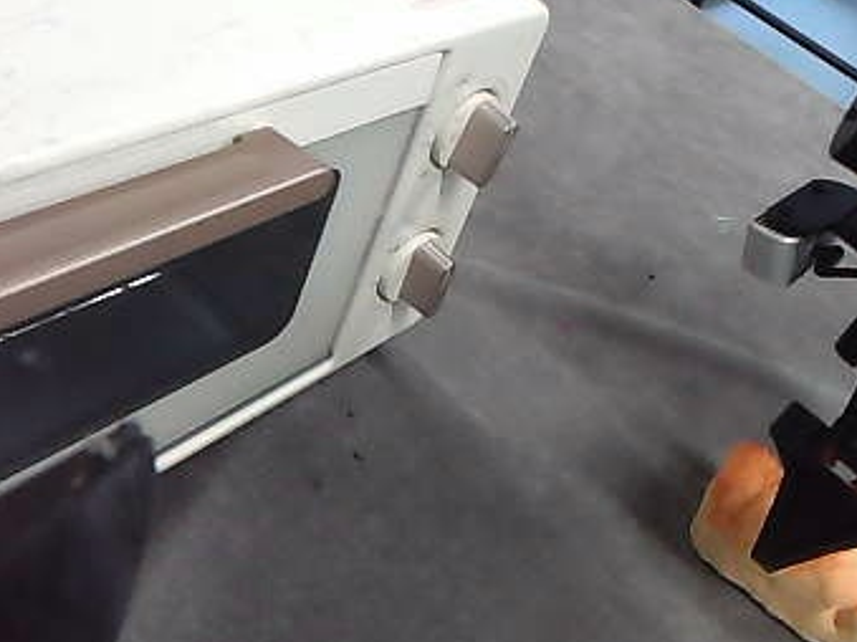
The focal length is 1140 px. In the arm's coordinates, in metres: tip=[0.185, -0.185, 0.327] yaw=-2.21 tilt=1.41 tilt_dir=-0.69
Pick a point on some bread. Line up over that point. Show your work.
Bread: at (850, 602)
Going straight down, the gripper lands: below the picture
Gap right in the picture ≈ 0.210 m
Gap up in the picture ≈ 0.245 m
Picture right, in the arm's axes = (cos(yaw), sin(yaw)) = (cos(-2.21), sin(-2.21)) = (-0.597, -0.803)
Picture up, in the arm's axes = (-sin(yaw), cos(yaw)) = (0.803, -0.597)
Move = gap right × picture right + gap up × picture up = 0.210 × (-0.597, -0.803) + 0.245 × (0.803, -0.597) = (0.071, -0.315) m
Target = tip + move = (0.185, -0.185) + (0.071, -0.315) = (0.256, -0.500) m
Distance to move = √(0.071² + (-0.315)²) = 0.323 m
Already lined up (within 0.02 m)? 0.323 ≥ 0.02, so no
